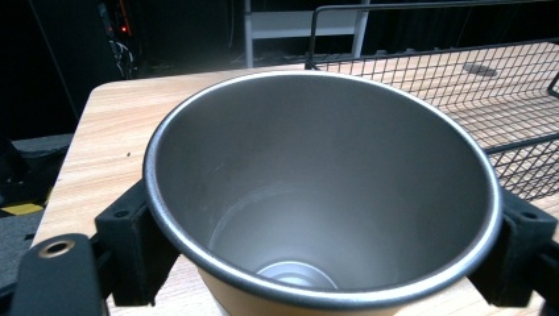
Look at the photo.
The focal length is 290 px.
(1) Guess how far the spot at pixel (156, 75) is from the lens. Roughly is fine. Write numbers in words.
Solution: One hundred seventy centimetres
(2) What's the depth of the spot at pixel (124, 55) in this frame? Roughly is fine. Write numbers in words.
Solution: One hundred forty-three centimetres
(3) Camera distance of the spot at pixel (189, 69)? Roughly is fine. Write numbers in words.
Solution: One hundred sixty-two centimetres
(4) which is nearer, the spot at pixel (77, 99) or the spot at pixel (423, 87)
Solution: The spot at pixel (423, 87)
